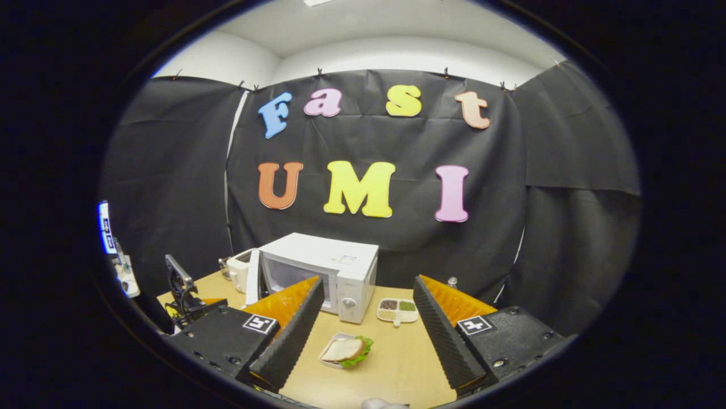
Query: Point column 454, row 314 or point column 247, row 171, which one's closer?
Result: point column 454, row 314
Query: Point column 439, row 274 is less than 2 meters from camera, true? Yes or no?
Result: Yes.
Query: distance camera point column 262, row 92
I need it in meters. A rough figure will do. Just the number.
Result: 0.91
